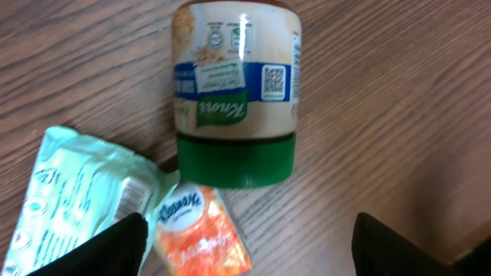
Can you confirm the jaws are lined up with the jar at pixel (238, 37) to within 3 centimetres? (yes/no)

No.

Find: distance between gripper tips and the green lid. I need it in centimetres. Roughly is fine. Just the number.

3

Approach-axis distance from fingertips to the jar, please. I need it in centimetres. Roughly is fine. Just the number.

4

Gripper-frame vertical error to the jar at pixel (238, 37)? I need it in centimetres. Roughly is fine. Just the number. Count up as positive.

6

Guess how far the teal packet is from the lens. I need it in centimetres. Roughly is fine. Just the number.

14

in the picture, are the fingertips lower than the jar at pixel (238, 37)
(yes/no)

Yes.

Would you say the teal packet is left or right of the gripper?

left

